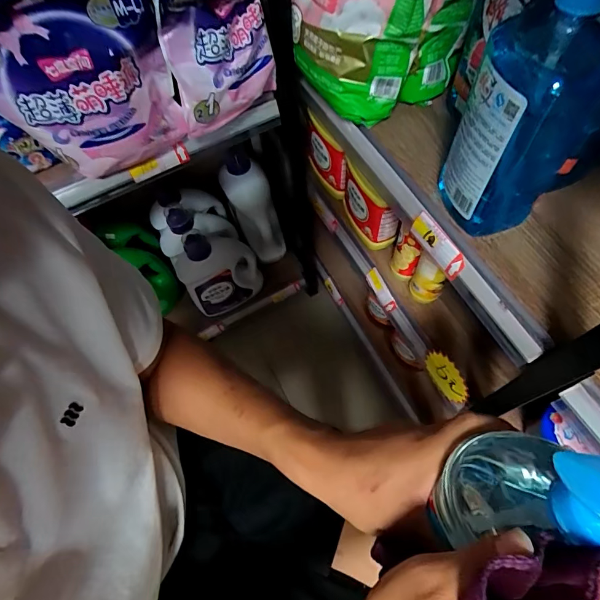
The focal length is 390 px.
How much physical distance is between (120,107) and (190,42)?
0.119 meters

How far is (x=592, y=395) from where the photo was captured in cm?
39.1

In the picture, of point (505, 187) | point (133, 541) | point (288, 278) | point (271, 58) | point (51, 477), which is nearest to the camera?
point (51, 477)

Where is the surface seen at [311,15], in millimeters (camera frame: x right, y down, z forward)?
(16, -376, 512)

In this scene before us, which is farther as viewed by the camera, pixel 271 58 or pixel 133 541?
pixel 271 58

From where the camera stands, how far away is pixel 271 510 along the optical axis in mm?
425

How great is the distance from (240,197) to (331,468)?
835 mm

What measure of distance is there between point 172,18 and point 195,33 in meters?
0.029

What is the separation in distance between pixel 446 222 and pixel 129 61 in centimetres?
43.4

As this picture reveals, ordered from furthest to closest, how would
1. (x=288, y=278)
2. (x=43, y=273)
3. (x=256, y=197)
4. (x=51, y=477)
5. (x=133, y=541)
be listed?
1. (x=288, y=278)
2. (x=256, y=197)
3. (x=133, y=541)
4. (x=51, y=477)
5. (x=43, y=273)

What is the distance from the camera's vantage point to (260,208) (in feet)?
3.318

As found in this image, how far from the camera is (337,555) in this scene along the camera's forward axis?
41.0 centimetres

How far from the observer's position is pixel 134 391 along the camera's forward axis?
1.063 feet

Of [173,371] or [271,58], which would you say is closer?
[173,371]

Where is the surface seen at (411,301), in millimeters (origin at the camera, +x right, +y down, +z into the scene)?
(212, 3, 735)

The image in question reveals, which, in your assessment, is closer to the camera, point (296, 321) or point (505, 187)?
point (505, 187)

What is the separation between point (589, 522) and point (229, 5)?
0.623 m

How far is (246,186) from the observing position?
990 millimetres

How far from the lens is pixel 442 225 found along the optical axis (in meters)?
0.501

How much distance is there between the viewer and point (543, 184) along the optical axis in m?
0.408

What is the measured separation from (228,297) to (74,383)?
0.829 metres

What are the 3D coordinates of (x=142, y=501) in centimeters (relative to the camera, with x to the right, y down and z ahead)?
(-13.9, 17.9, 34.4)

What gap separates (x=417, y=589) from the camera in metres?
0.216
